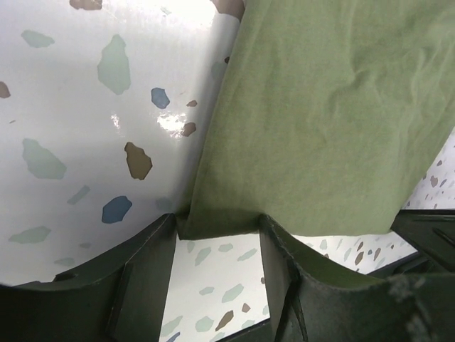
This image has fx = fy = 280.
Q: Measure the sideways offset of the green cloth at <334, 114> from the jaws. Give it in cm. Spell it out.
A: right by seven centimetres
Q: How far is the green cloth at <334, 114> in front of your fingers, counting only the direction they point (cm)? Spell it out.
A: five centimetres
